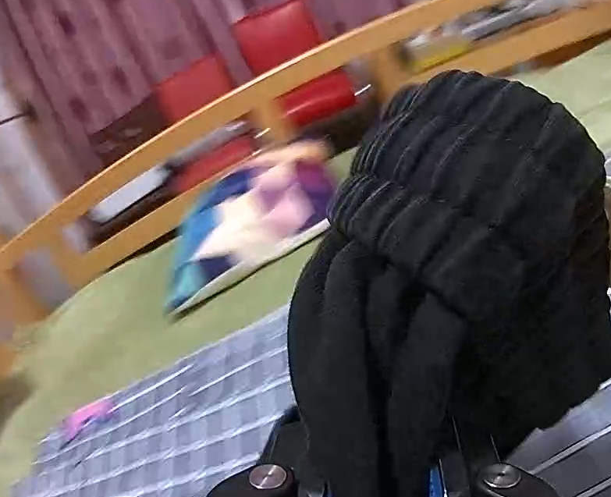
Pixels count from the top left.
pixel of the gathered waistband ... [477, 197]
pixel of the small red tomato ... no small red tomato visible
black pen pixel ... no black pen in this image
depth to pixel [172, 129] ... 102.2cm
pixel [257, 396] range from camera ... 48.2cm
